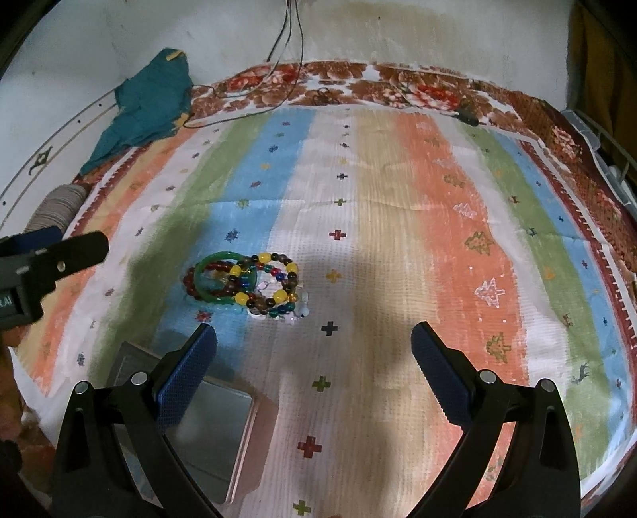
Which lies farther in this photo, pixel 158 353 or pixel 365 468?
pixel 158 353

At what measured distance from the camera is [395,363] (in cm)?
20.1

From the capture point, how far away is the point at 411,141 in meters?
0.427

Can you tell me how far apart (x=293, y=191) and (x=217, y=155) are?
234 millimetres

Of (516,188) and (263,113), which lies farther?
(263,113)

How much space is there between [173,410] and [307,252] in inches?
9.06

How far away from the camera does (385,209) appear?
309mm

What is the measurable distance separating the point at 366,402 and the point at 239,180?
1.219 ft

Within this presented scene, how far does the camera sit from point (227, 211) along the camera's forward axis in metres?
0.339

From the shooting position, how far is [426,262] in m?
0.260

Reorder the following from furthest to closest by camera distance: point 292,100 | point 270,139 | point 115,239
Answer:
point 292,100
point 270,139
point 115,239

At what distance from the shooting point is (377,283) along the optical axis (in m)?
0.251

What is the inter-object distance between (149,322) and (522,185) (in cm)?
66.8

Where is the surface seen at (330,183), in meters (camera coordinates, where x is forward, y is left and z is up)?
(0.351, -0.019, 0.115)

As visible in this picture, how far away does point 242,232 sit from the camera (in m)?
0.311

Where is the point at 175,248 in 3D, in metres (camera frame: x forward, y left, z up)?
(0.305, 0.202, 0.017)

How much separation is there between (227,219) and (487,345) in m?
0.363

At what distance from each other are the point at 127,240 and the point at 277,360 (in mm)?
330

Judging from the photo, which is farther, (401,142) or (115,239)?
(401,142)

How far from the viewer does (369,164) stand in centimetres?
38.0

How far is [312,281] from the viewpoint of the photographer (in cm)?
25.8

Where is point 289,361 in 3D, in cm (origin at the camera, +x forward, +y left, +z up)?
(21.1, 2.7, -9.3)

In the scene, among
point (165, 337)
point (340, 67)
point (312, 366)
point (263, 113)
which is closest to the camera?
point (312, 366)
